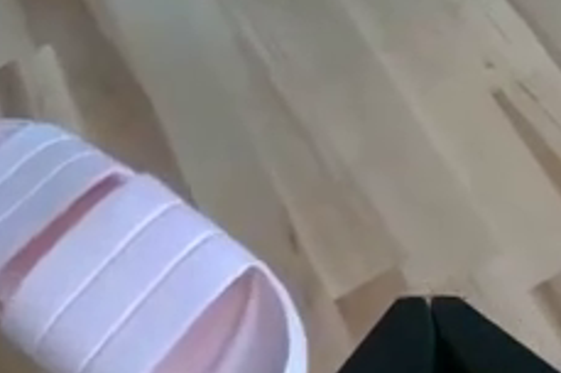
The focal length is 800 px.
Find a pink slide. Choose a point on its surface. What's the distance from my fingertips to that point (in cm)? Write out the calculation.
Where the fingertips would meet: pixel (440, 330), depth ≈ 10.9 cm
Pink slide: pixel (126, 290), depth ≈ 34.0 cm
Forward = object depth - fingertip depth = 34.0 - 10.9 = 23.1 cm
Right of the fingertips ≈ -11.1 cm
Down from the fingertips ≈ 2.3 cm
Distance = √(forward² + right² + down²) = √(23.1² + (-11.1)² + 2.3²) = 25.7 cm
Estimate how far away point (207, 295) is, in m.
0.339
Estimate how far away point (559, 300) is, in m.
0.411
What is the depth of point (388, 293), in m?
0.425
